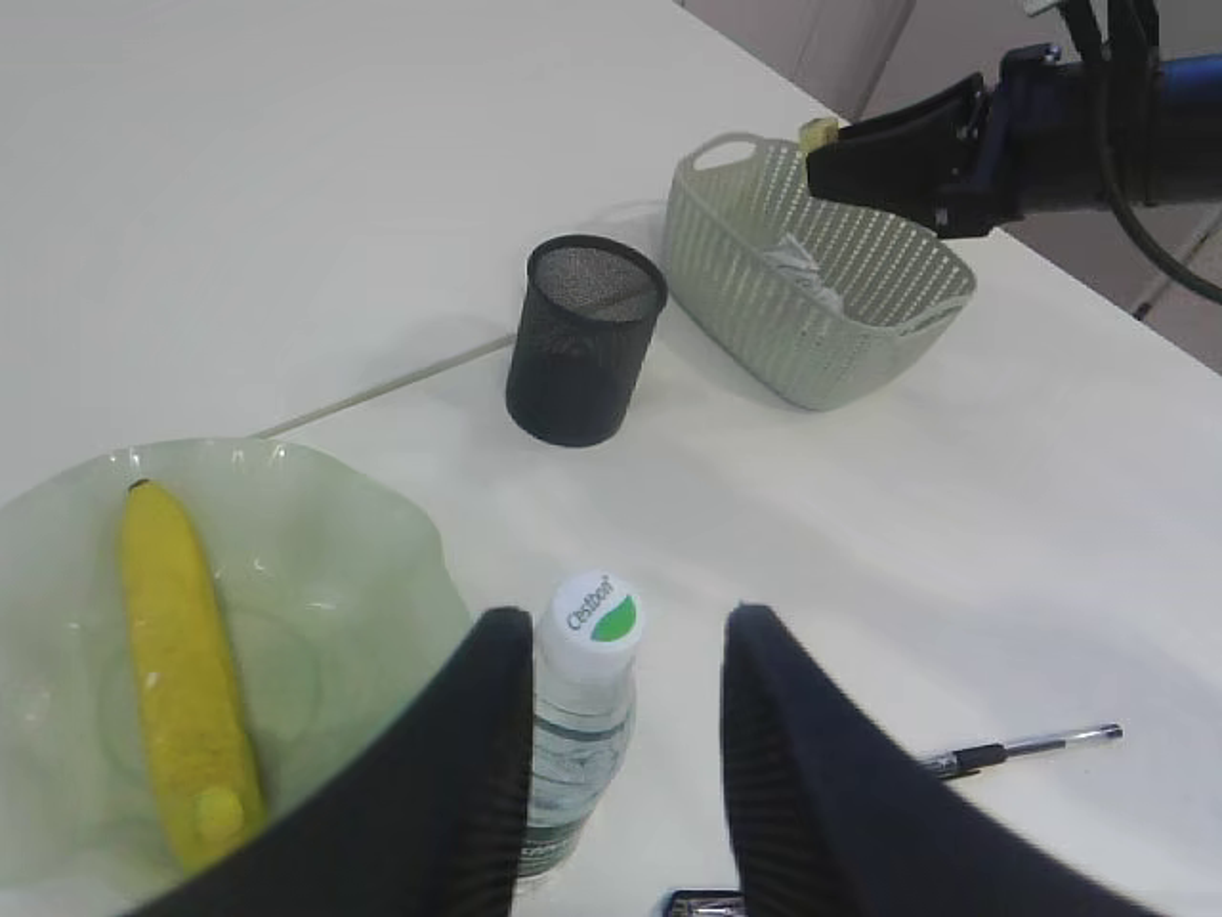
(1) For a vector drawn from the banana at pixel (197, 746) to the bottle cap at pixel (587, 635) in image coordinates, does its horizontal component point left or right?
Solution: right
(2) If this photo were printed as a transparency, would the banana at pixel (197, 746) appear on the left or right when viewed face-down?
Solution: right
